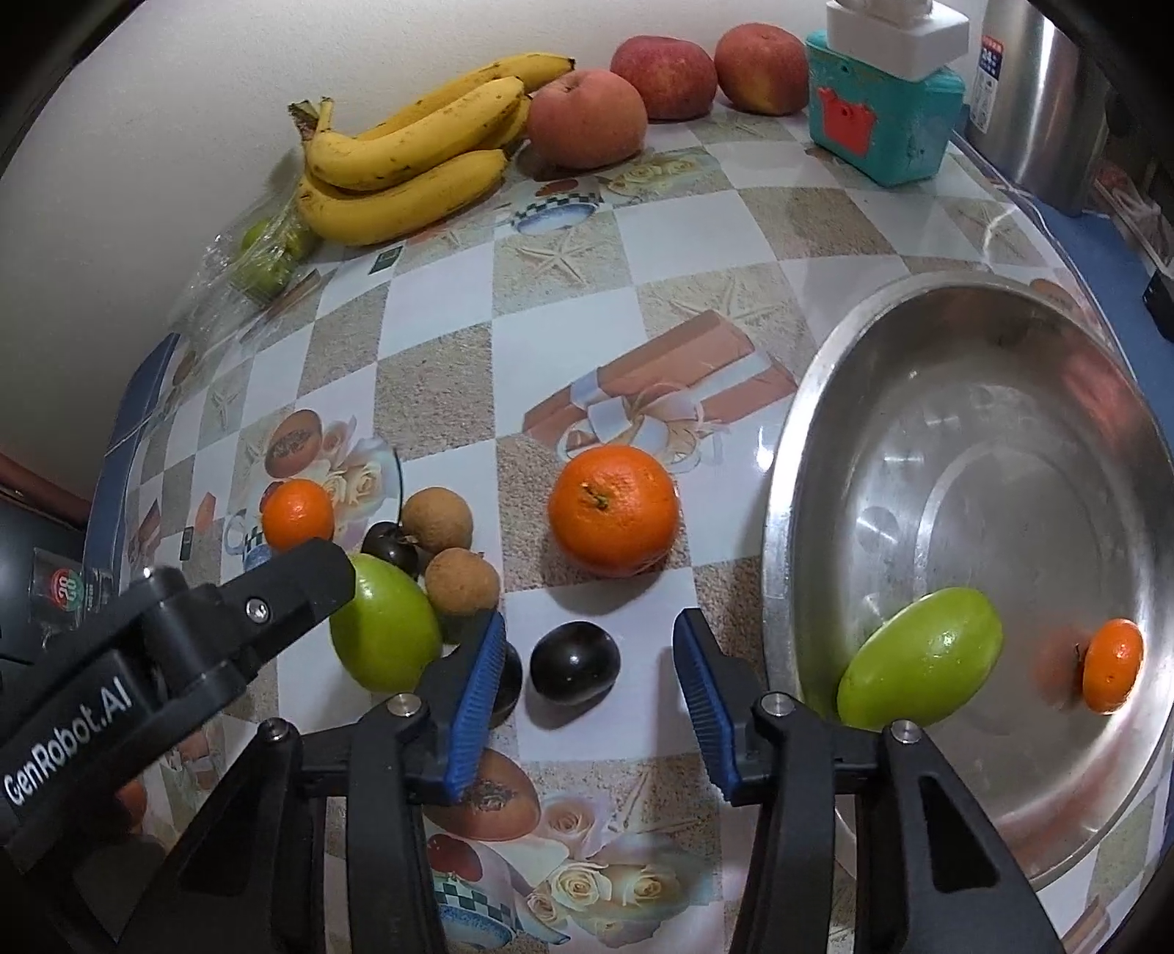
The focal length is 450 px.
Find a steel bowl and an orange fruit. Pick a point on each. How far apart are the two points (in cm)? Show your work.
Steel bowl: at (963, 439), depth ≈ 12.7 cm
Orange fruit: at (613, 511), depth ≈ 12.2 cm
Gap in the image plane ≈ 14.1 cm
Depth gap = 12.7 − 12.2 = 0.5 cm
Distance = √(gap in the image plane² + depth gap²) = √(14.1² + 0.5²) = 14.1 cm
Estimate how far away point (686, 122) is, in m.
0.22
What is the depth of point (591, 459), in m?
0.13
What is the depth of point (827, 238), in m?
0.16
